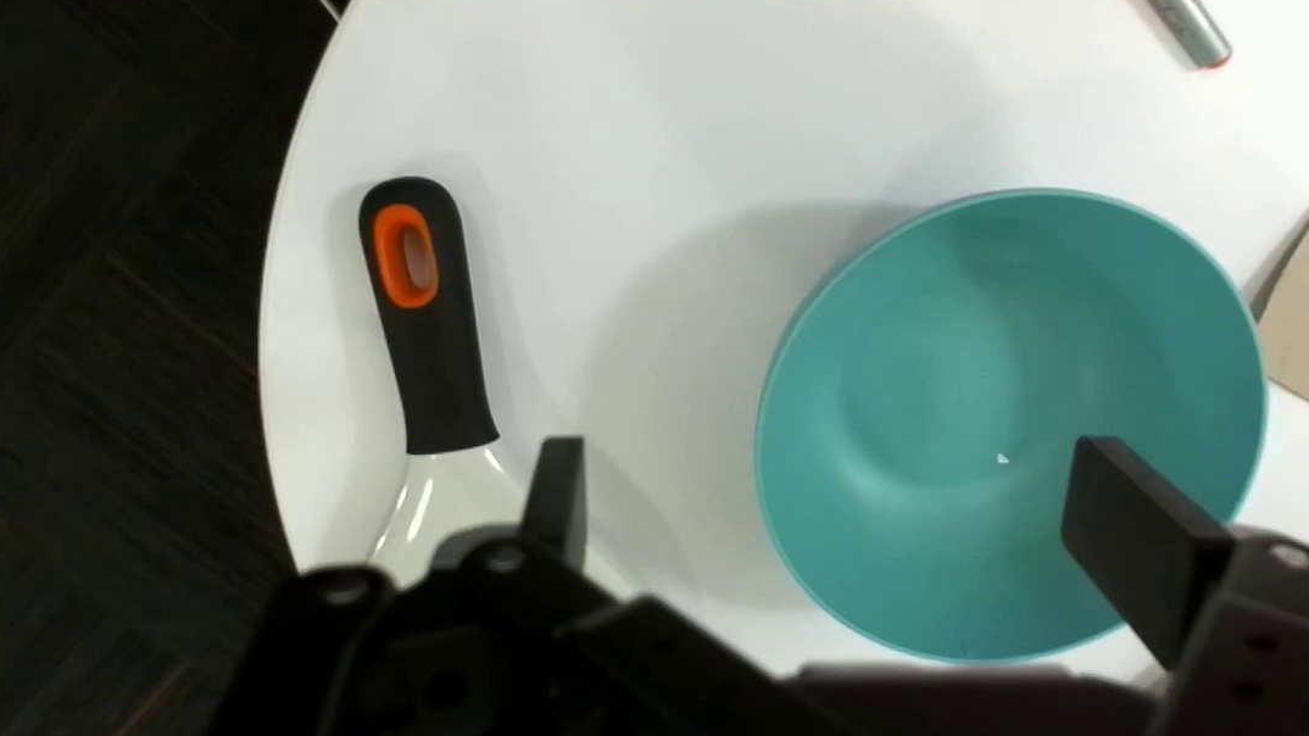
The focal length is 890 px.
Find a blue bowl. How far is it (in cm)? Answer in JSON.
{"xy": [1035, 324], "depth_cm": 37.0}
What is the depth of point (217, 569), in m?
1.213
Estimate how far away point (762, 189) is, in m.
0.353
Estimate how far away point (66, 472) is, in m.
1.169
